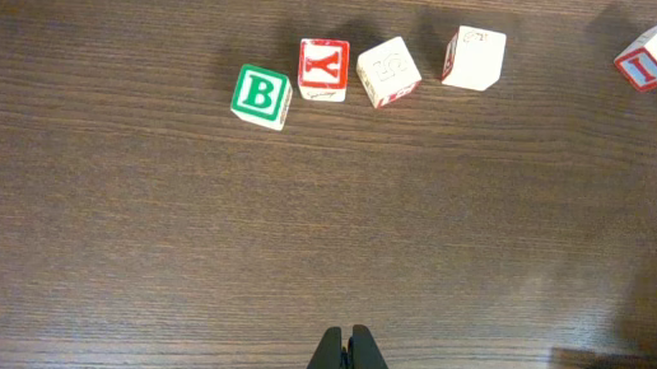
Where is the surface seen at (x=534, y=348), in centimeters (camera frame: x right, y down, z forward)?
(14.6, 11.6, 28.0)

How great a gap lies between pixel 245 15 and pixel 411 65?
4.84 inches

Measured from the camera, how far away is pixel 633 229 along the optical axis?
282mm

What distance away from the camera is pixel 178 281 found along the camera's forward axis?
0.287 metres

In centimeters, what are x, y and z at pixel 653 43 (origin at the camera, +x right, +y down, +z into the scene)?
(21.1, -9.1, 25.7)

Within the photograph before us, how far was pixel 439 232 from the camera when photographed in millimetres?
285

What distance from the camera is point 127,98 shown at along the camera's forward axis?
0.964 feet

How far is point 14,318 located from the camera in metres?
0.287

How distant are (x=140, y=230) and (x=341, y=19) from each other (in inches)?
7.95

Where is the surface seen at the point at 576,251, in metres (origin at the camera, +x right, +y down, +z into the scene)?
(0.177, 0.048, 0.282)

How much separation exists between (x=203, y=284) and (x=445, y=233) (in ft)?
0.562

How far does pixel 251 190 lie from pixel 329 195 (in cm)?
5.4

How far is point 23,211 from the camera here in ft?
0.955

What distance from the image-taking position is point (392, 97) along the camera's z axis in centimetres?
27.2

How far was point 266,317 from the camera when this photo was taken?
284 mm

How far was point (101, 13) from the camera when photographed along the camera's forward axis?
0.975 feet

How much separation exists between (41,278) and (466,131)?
31.0 cm

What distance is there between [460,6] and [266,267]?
229 mm
